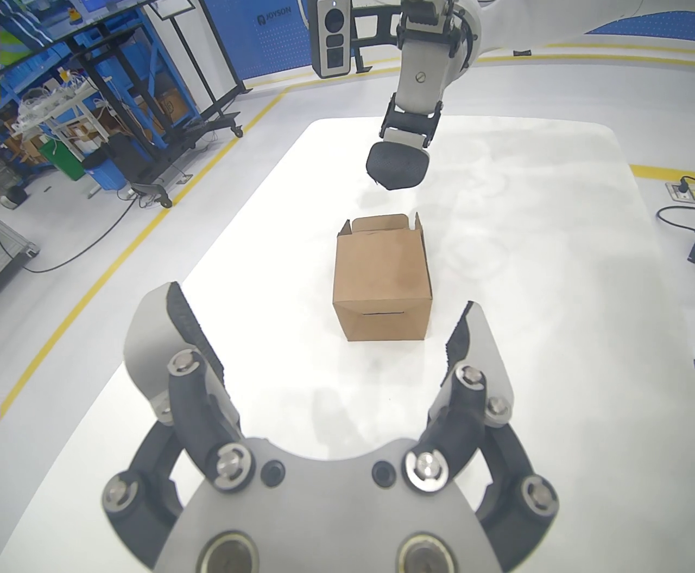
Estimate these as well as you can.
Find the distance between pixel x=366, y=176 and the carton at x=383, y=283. The estimated distance from the carton at x=383, y=283 to pixel x=366, y=176 is 11.7 in.
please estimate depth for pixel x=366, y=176 The distance between the lens and pixel x=366, y=176 is 17.7 in.
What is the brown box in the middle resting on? The box is resting on a white table.
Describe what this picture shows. A robot gripper is held over a white table with a brown cardboard box on it, with another robotic arm at the far side and a workshop in the background.
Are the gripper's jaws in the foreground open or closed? The gripper's jaws are open.
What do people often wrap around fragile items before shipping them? Bubble wrap
